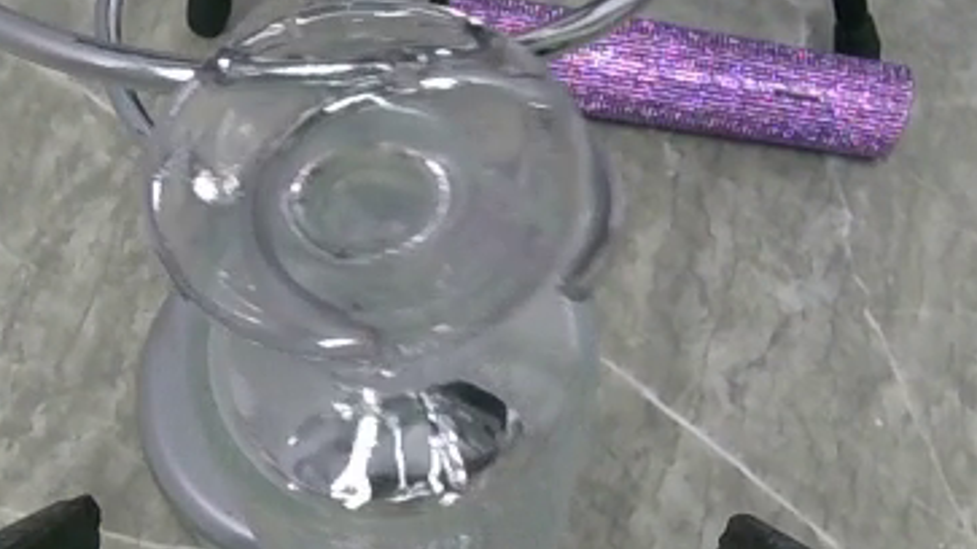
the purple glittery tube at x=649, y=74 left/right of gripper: Right
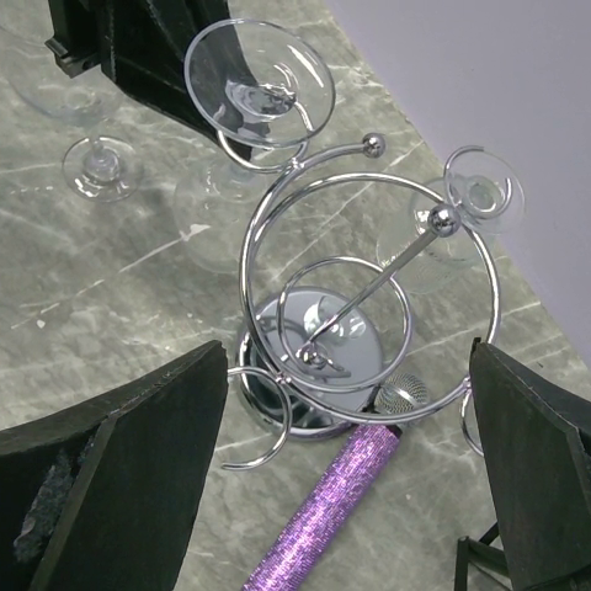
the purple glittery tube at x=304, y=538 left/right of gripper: Left
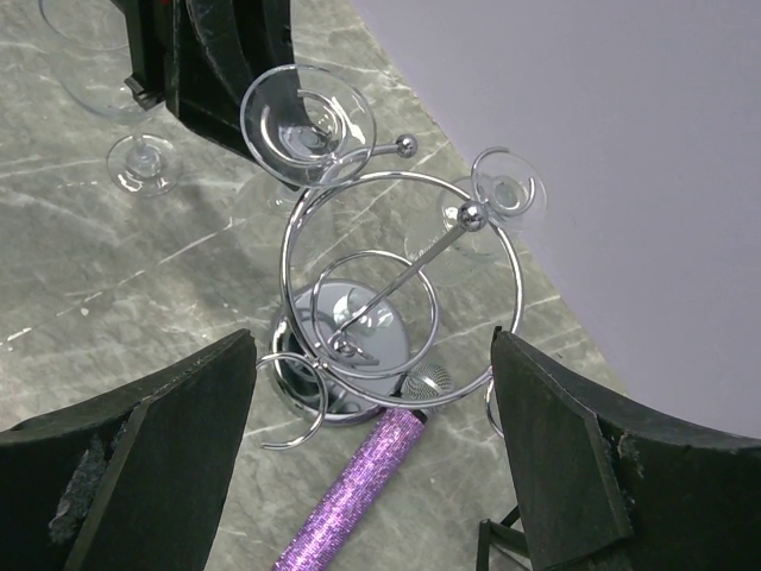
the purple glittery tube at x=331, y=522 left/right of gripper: Left
